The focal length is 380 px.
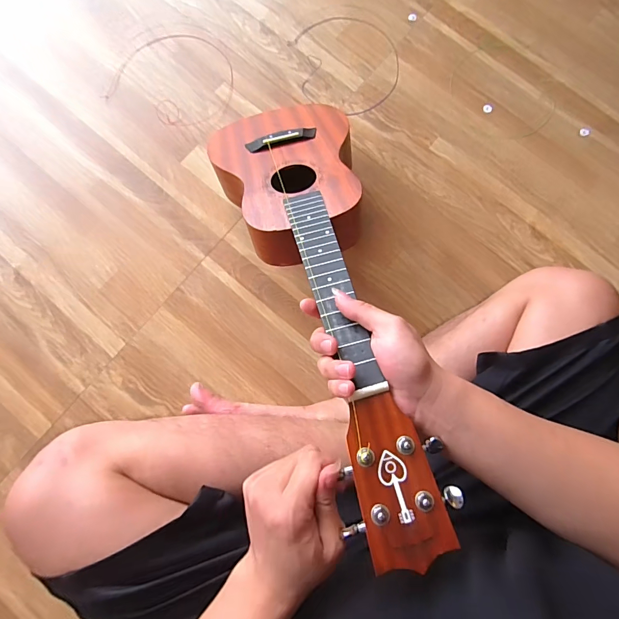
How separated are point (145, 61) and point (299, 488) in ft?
2.48

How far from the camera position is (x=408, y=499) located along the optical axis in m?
0.29

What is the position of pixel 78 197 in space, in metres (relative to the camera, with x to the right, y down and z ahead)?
(-0.387, -0.191, 0.657)

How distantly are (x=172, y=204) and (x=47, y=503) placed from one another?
448 millimetres

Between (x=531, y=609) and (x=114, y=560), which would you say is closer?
(x=531, y=609)

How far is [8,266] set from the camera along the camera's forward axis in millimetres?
652

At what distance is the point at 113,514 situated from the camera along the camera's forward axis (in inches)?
15.11

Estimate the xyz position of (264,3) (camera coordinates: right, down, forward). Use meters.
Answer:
(-0.082, -0.567, 0.685)

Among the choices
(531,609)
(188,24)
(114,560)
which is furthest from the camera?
(188,24)

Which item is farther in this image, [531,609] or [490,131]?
[490,131]

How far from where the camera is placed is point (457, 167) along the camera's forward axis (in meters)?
0.64

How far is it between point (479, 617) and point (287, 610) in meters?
0.14

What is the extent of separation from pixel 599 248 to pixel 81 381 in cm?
86.3

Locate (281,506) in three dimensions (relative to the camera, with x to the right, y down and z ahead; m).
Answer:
(-0.020, 0.143, 0.290)

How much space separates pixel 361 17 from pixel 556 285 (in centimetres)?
58.7

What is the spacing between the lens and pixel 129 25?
69.4 cm

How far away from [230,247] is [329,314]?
33.4 cm

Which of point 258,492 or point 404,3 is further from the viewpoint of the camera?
point 404,3

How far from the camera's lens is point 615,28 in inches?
25.29

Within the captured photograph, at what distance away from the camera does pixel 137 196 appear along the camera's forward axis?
0.65 metres

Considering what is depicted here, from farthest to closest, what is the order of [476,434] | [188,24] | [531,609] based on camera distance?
[188,24]
[476,434]
[531,609]

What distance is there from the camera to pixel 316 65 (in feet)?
2.12

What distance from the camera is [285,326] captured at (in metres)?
0.62
